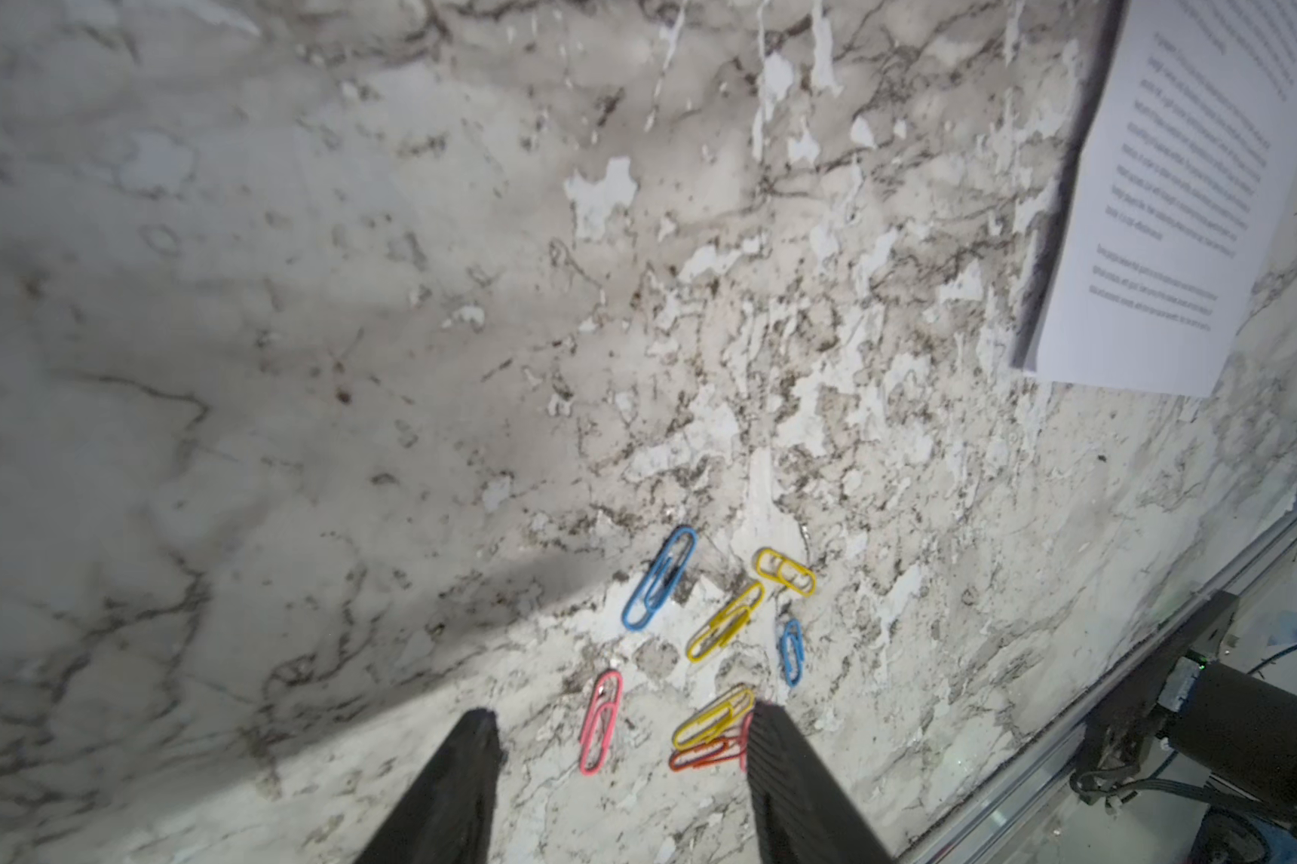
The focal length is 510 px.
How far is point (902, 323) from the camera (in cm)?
14.4
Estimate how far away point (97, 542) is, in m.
0.074
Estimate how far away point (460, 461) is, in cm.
9.6
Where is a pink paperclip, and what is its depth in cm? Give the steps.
Pixel: (602, 706)
Edges: (586, 775), (614, 670)
Apparent size = √((614 − 586)² + (775 − 670)²) = 109 px
Physical size ≈ 2.8 cm
Depth = focal length × physical size ÷ apparent size = 510 × 2.8 ÷ 109 = 13.1 cm
